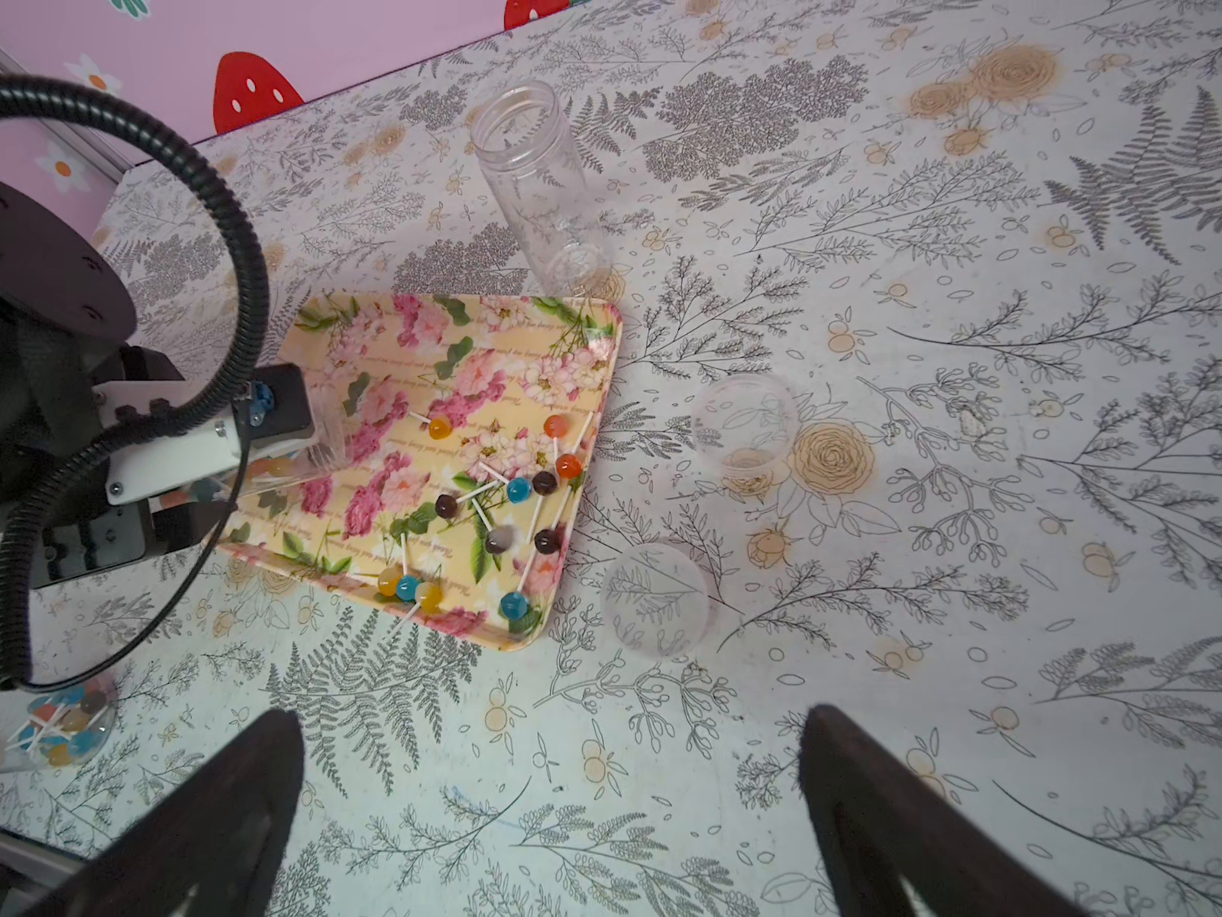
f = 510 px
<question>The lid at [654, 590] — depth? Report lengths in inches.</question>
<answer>about 10.9in</answer>
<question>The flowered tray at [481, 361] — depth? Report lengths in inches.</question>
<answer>about 14.7in</answer>
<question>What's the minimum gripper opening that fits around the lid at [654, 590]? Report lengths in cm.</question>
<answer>about 5.4cm</answer>
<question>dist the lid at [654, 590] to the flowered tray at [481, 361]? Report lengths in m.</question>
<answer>about 0.195m</answer>
